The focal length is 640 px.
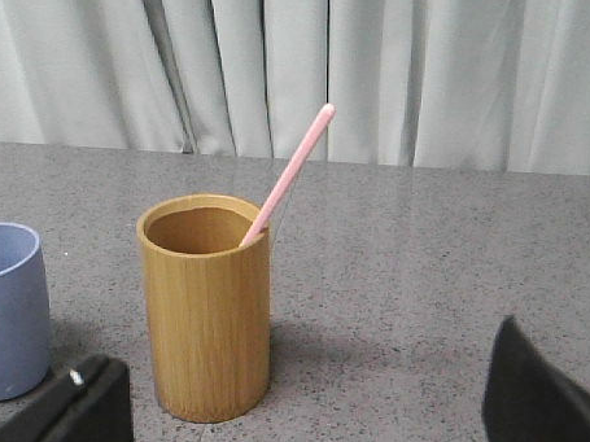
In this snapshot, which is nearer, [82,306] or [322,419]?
[322,419]

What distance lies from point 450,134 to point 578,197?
16.2 centimetres

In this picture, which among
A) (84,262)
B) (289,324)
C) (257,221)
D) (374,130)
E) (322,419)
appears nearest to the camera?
(257,221)

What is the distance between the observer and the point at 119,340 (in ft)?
1.64

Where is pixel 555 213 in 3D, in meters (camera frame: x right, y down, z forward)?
(0.280, -0.008, 0.692)

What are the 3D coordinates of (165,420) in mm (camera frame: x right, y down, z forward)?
(-87, 133, 427)

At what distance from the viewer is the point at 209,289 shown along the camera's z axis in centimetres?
37.1

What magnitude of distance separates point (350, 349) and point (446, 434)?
0.332 feet

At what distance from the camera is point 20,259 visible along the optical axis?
1.460ft

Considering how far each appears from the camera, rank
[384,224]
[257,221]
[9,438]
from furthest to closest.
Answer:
[384,224] > [257,221] > [9,438]

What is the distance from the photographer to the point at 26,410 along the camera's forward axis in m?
0.09

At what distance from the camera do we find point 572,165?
2.540ft

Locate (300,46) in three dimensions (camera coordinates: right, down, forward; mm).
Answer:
(6, -205, 750)

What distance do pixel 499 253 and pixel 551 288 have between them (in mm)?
65

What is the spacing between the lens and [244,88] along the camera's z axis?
789 millimetres

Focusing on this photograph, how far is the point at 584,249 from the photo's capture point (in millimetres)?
624

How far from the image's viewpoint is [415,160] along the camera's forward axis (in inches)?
31.70

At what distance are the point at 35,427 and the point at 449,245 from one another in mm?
576

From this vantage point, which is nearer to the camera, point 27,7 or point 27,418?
point 27,418

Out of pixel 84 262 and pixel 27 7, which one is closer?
pixel 84 262

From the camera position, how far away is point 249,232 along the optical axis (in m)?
0.39

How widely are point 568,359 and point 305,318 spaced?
202mm

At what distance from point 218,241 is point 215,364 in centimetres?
8.6
